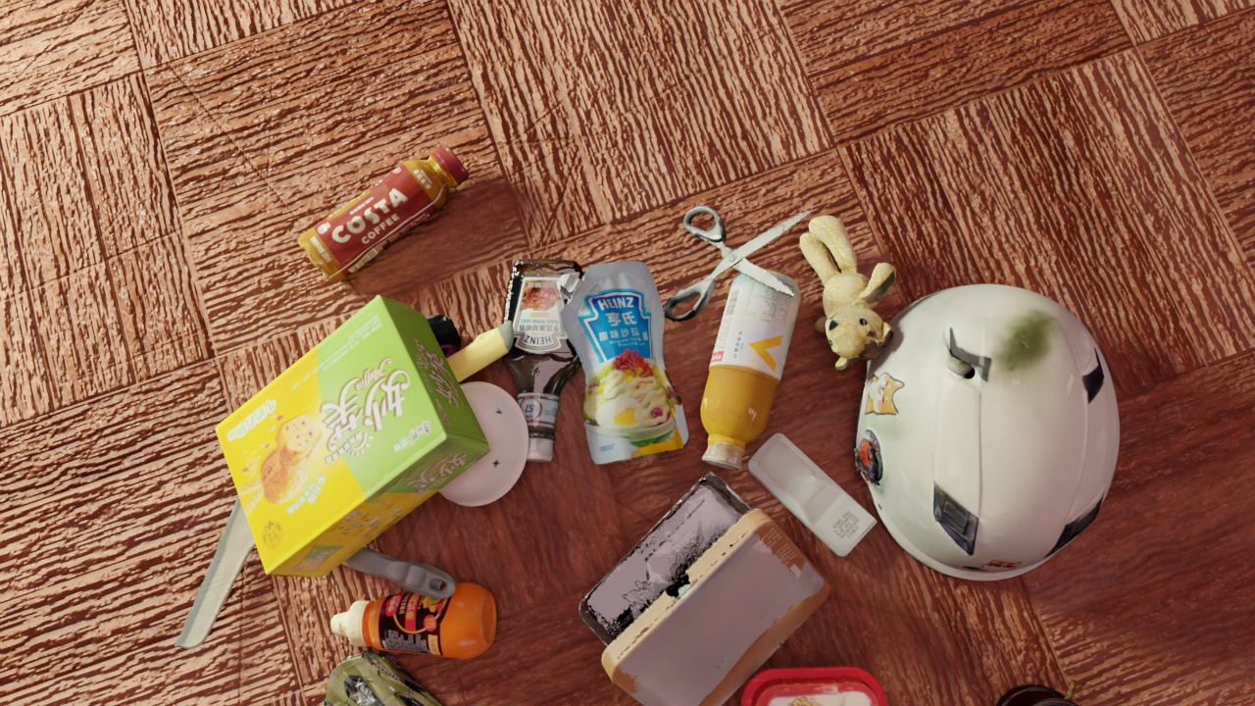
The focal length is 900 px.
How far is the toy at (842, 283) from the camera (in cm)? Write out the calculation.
Edges: (816, 216), (846, 368)
True size ~ 14.6 cm
Size in pixels = sqrt((846 - 816)**2 + (368 - 216)**2) = 155 px
Distance = focal length * true size / size in pixels = 900 * 14.6 / 155 = 84.8 cm
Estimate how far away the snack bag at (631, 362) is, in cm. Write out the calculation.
Edges: (601, 263), (642, 456)
True size ~ 18.8 cm
Size in pixels = sqrt((642 - 601)**2 + (456 - 263)**2) = 197 px
Distance = focal length * true size / size in pixels = 900 * 18.8 / 197 = 85.9 cm
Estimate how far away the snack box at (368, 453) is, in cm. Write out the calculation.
Edges: (246, 517), (448, 363)
True size ~ 22.3 cm
Size in pixels = sqrt((448 - 246)**2 + (517 - 363)**2) = 254 px
Distance = focal length * true size / size in pixels = 900 * 22.3 / 254 = 79.0 cm
